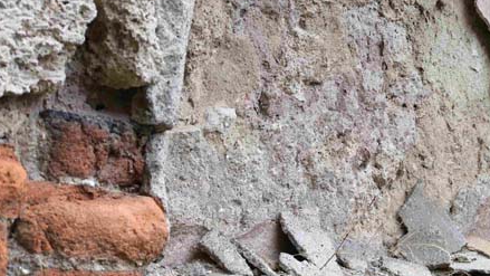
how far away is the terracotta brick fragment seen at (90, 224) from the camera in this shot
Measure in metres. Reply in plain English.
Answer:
1.49 m, roughly.
